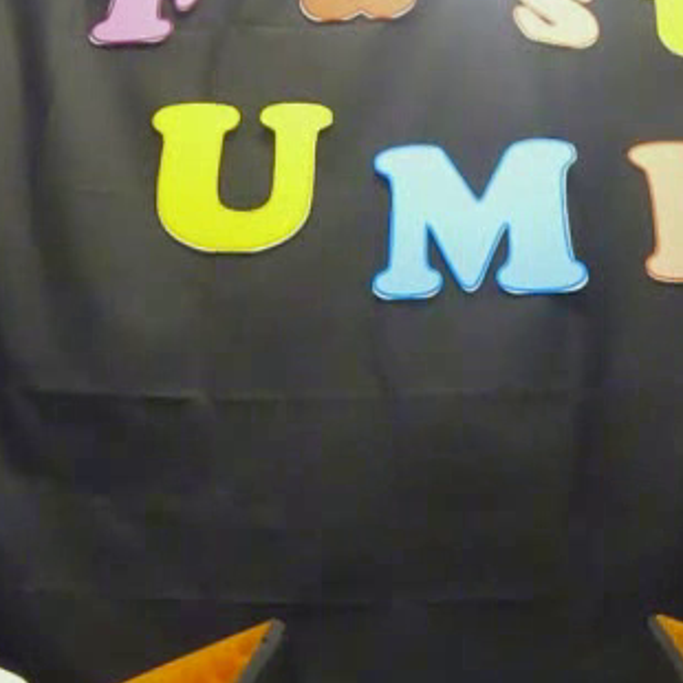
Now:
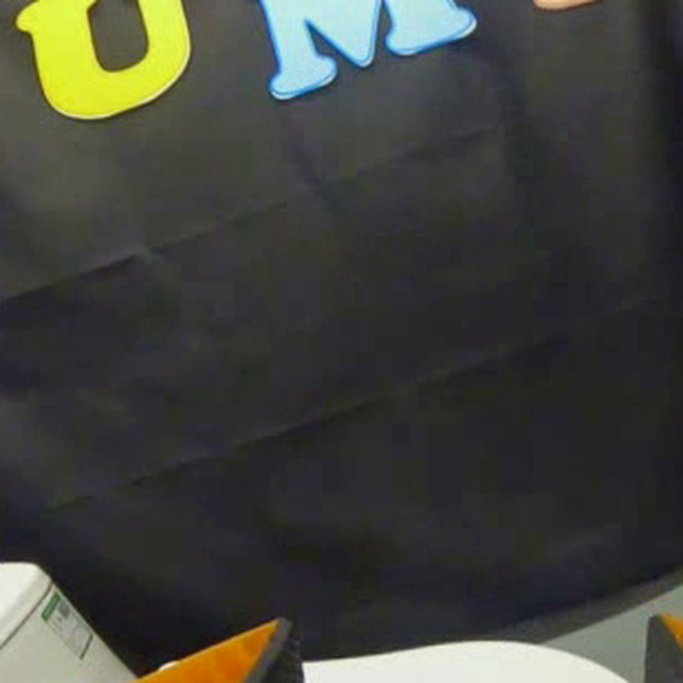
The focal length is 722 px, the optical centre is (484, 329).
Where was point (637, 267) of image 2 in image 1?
[657, 544]
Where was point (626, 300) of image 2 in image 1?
[636, 572]
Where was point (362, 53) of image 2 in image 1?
[470, 278]
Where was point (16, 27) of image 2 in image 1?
[151, 123]
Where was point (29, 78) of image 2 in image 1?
[147, 182]
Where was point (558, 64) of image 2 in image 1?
[650, 339]
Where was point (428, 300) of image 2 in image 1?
[451, 528]
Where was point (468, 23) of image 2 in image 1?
[579, 278]
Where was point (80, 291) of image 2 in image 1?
[122, 412]
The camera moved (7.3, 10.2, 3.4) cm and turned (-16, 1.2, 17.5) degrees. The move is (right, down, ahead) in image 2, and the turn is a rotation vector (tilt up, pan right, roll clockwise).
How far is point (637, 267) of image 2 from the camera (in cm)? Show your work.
In image 1: (657, 544)
Lens distortion: too large to triangulate
Estimated depth ≈ 114.9 cm
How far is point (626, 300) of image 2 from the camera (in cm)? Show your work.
In image 1: (636, 572)
Lens distortion: too large to triangulate
Estimated depth ≈ 116.2 cm
